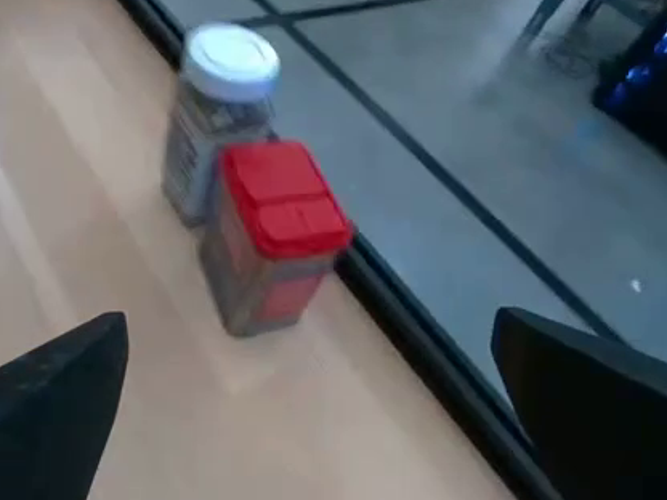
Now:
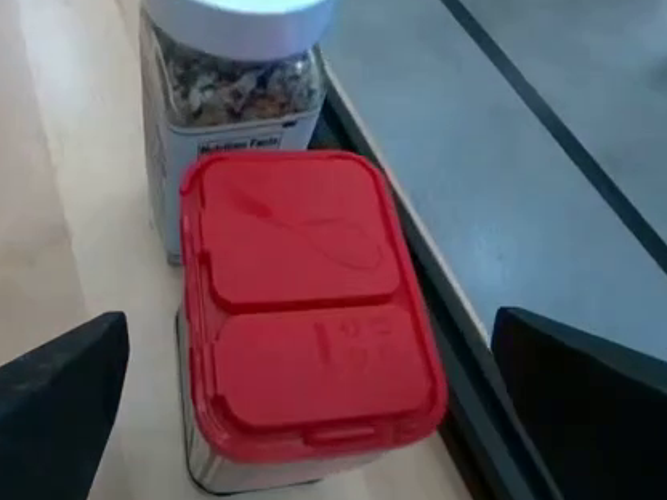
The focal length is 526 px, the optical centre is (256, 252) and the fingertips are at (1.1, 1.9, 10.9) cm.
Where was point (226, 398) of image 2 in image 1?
[267, 230]
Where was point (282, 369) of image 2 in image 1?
[285, 223]
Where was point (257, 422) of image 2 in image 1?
[280, 241]
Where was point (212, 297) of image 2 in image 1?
[249, 203]
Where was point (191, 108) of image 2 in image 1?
[215, 126]
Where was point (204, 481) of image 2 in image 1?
[232, 327]
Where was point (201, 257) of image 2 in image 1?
[240, 188]
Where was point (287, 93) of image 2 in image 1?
[258, 118]
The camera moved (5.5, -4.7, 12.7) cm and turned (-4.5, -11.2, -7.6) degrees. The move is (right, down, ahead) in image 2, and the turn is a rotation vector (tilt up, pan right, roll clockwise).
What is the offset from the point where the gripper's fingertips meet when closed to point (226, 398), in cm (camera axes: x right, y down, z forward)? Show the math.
Match in image 1: (267, 230)
Lens distortion: small
With the camera's turn undone = (267, 230) rotated by (4.5, 11.2, 7.6) degrees = (378, 196)
Parallax in y = 196 - 398 = -202 px
Pixels from centre = 196 - 252 = -56 px
Depth = (focal length * move down - pixels from centre * move ahead) / parallax = (526 * (-4.7) - (-56) * 12.7) / (-202) = (-2472.2 - (-711.2)) / (-202) = -1761 / (-202) = 8.7 cm
Right of the camera = (x - centre x) * depth / focal length = (226 - 256) * 8.7 / 526 = -0.5 cm
Down from the camera = (y - centre y) * depth / focal length = (398 - 252) * 8.7 / 526 = 2.4 cm
Offset = (right, down, depth) - fingertips = (-0.5, 2.4, 8.7) - (1.1, 1.9, 10.9) = (-1.6, 0.5, -2.2) cm
Is that point where the fingertips would close? yes
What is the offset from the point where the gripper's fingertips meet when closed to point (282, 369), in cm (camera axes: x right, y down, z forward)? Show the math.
Match in image 1: (285, 223)
Lens distortion: small
With the camera's turn undone = (285, 223) rotated by (4.5, 11.2, 7.6) degrees = (398, 191)
Parallax in y = 191 - 369 = -178 px
Pixels from centre = 191 - 252 = -61 px
Depth = (focal length * move down - pixels from centre * move ahead) / parallax = (526 * (-4.7) - (-61) * 12.7) / (-178) = (-2472.2 - (-774.7)) / (-178) = -1697.5 / (-178) = 9.5 cm
Right of the camera = (x - centre x) * depth / focal length = (282 - 256) * 9.5 / 526 = 0.5 cm
Down from the camera = (y - centre y) * depth / focal length = (369 - 252) * 9.5 / 526 = 2.1 cm
Offset = (right, down, depth) - fingertips = (0.5, 2.1, 9.5) - (1.1, 1.9, 10.9) = (-0.6, 0.2, -1.4) cm
Is that point where the fingertips would close? yes
